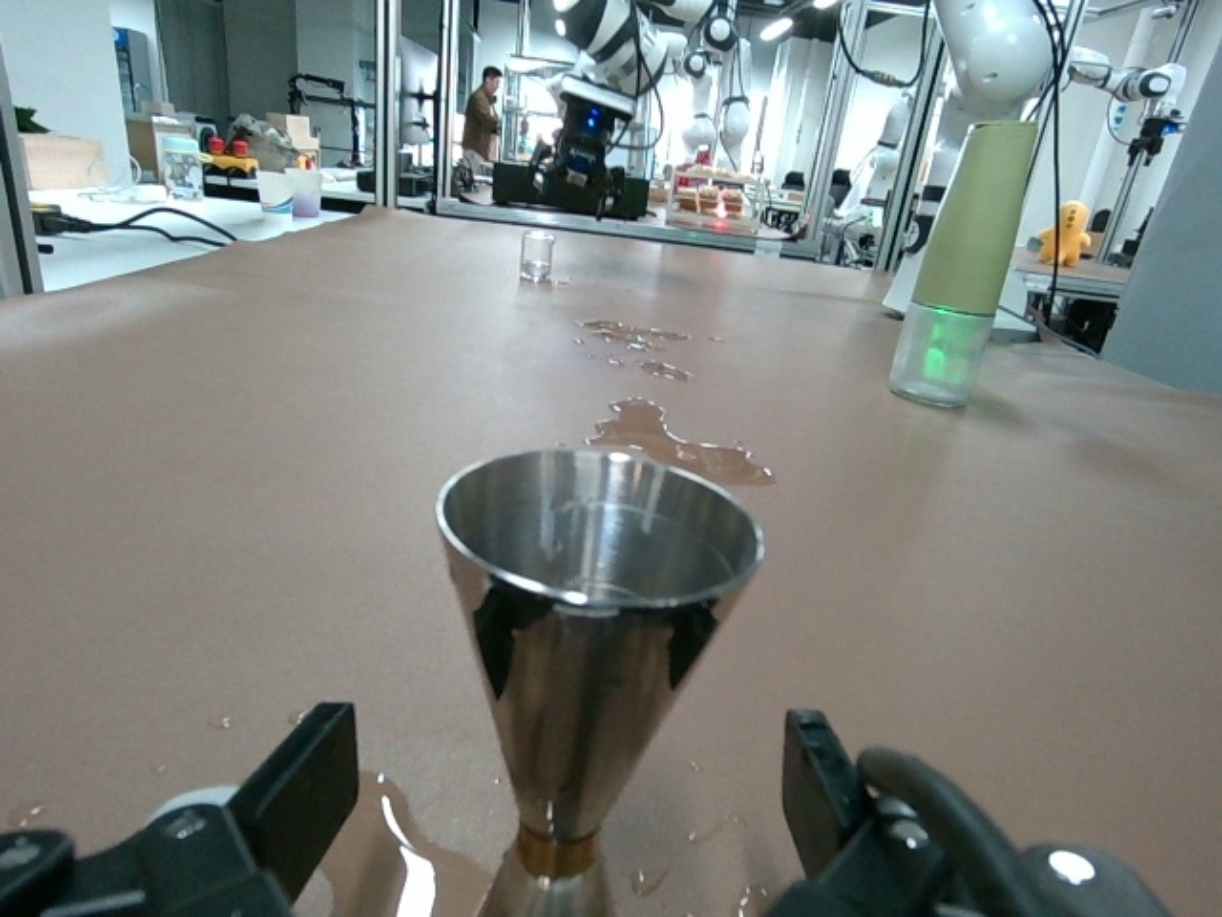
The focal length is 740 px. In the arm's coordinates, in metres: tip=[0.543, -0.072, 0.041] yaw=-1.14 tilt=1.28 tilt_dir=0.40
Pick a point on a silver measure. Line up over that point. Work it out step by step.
Silver measure: at (596, 640)
Going straight down, the gripper lands at: (556, 891)
Error right in the picture ≈ 0.001 m
Error up in the picture ≈ -0.052 m, ignoring height (the point only appears above the landing spot because of the viewpoint)
Picture right, in the arm's axes = (cos(yaw), sin(yaw)) = (cos(-1.14), sin(-1.14)) = (0.418, -0.909)
Picture up, in the arm's axes = (-sin(yaw), cos(yaw)) = (0.909, 0.418)
Move = error right * picture right + error up * picture up = 0.001 * (0.418, -0.909) + (-0.052) * (0.909, 0.418) = (-0.047, -0.023) m
Target = tip + move = (0.543, -0.072) + (-0.047, -0.023) = (0.496, -0.095) m
Length of the move = sqrt((-0.047)^2 + (-0.023)^2) = 0.052 m
Lined up to begin with (within 0.02 m)? 0.052 >= 0.02, so no
